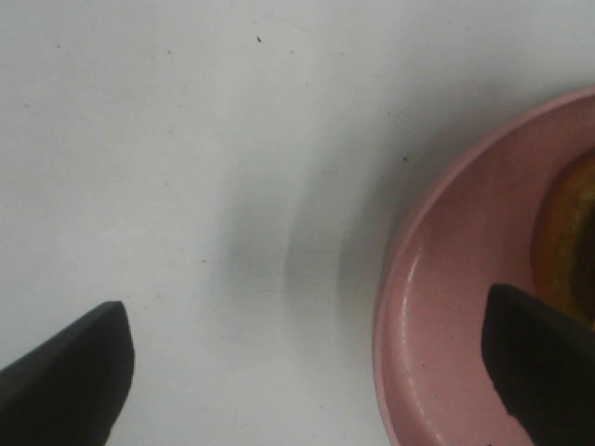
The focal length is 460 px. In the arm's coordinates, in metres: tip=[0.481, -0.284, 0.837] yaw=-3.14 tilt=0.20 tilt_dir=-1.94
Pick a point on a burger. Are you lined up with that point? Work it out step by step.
Burger: at (570, 231)
Going straight down, the gripper lands at: (279, 243)
Offset right in the image ≈ 0.117 m
Offset up in the image ≈ 0.010 m
Image right, in the arm's axes = (cos(yaw), sin(yaw)) = (cos(-3.14), sin(-3.14)) = (-1.000, -0.002)
Image up, in the arm's axes = (-sin(yaw), cos(yaw)) = (0.002, -1.000)
Move = offset right · image right + offset up · image up = 0.117 · (-1.000, -0.002) + 0.010 · (0.002, -1.000) = (-0.117, -0.010) m
New position = tip + move = (0.481, -0.284) + (-0.117, -0.010) = (0.364, -0.294) m
Length of the move = √((-0.117)² + (-0.010)²) = 0.117 m
Lined up (within 0.02 m)? 0.117 ≥ 0.02, so no
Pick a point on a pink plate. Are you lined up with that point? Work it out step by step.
Pink plate: at (436, 308)
Going straight down, the gripper lands at: (279, 243)
Offset right in the image ≈ 0.070 m
Offset up in the image ≈ -0.028 m
Image right, in the arm's axes = (cos(yaw), sin(yaw)) = (cos(-3.14), sin(-3.14)) = (-1.000, -0.002)
Image up, in the arm's axes = (-sin(yaw), cos(yaw)) = (0.002, -1.000)
Move = offset right · image right + offset up · image up = 0.070 · (-1.000, -0.002) + (-0.028) · (0.002, -1.000) = (-0.070, 0.028) m
New position = tip + move = (0.481, -0.284) + (-0.070, 0.028) = (0.411, -0.256) m
Length of the move = √((-0.070)² + 0.028²) = 0.075 m
Lined up (within 0.02 m)? 0.075 ≥ 0.02, so no
